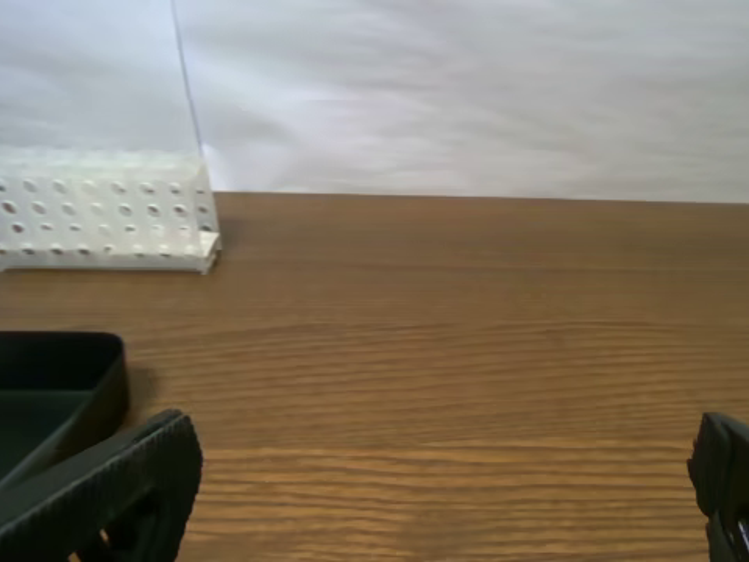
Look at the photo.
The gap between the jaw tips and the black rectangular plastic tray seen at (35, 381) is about fourteen inches.
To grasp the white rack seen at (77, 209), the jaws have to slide left.
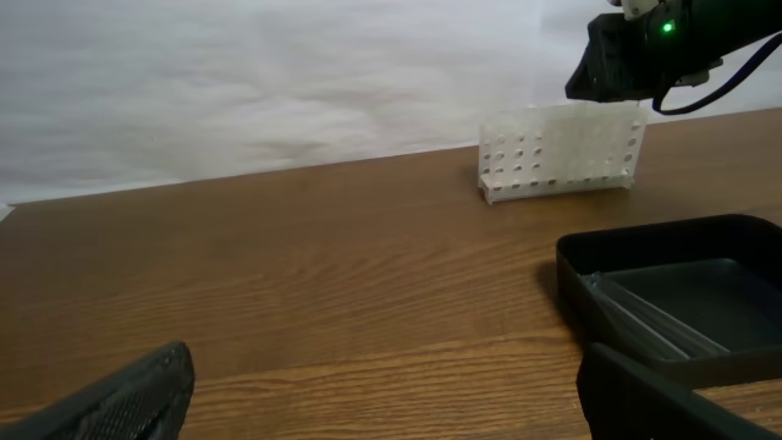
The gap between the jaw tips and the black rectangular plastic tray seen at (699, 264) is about fifteen inches.
